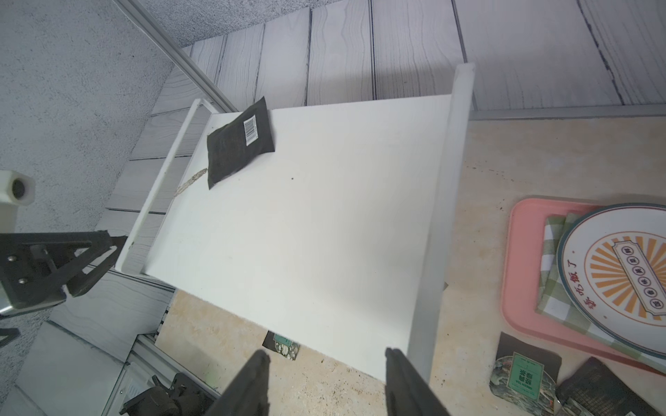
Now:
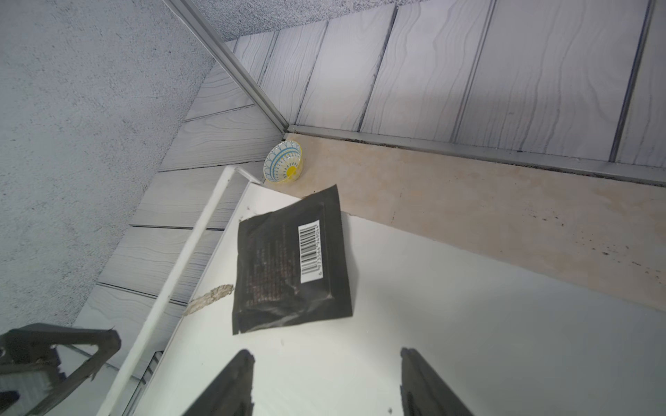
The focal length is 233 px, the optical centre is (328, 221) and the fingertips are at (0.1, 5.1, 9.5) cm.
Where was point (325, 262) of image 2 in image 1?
[259, 131]
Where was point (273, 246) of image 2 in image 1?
[229, 137]
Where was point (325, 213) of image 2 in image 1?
[258, 111]
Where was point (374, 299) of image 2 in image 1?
[287, 137]
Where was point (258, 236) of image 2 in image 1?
[220, 135]
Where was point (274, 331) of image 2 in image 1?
[234, 176]
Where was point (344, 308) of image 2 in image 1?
[270, 148]
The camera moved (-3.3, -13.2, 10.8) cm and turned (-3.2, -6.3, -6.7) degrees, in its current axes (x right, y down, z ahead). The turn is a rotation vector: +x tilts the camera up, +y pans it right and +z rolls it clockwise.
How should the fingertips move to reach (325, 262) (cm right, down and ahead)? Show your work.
Same point in image 1: (259, 131)
Lens distortion: small, but non-square pixels can throw off triangulation
Depth ~ 14.0 cm
Right of the camera ~ -0.2 cm
Down from the camera ~ 2.3 cm
Offset = (right, down, depth) - fingertips = (-0.2, 2.3, 14.0) - (0.1, 5.1, 9.5) = (-0.3, -2.8, 4.5) cm
Between the fingers? no
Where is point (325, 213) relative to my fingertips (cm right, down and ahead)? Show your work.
Same point in image 1: (258, 111)
Lens distortion: small, but non-square pixels can throw off triangulation
Depth ~ 15.1 cm
Right of the camera = (x - centre x) * depth / focal length = (325 - 328) * 15.1 / 233 = -0.2 cm
Down from the camera = (y - centre y) * depth / focal length = (213 - 221) * 15.1 / 233 = -0.5 cm
Offset = (right, down, depth) - fingertips = (-0.2, -0.5, 15.1) - (0.1, 5.1, 9.5) = (-0.3, -5.6, 5.6) cm
Between the fingers? no
